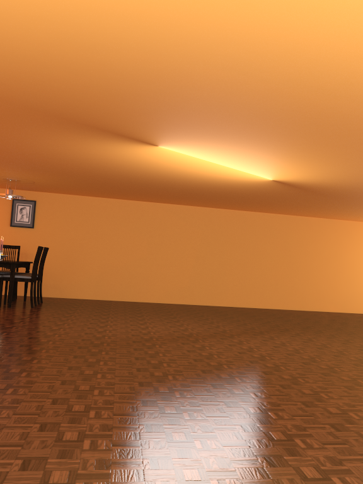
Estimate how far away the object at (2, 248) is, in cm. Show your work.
Edge pixels: (2, 236), (1, 257)
True size ≈ 30.0 cm
Apparent size = √((2 - 1)² + (257 - 236)²) = 21 px
Focal length ≈ 560 px
Depth = focal length · true size / apparent size = 560 · 30.0 / 21 = 800.0 cm
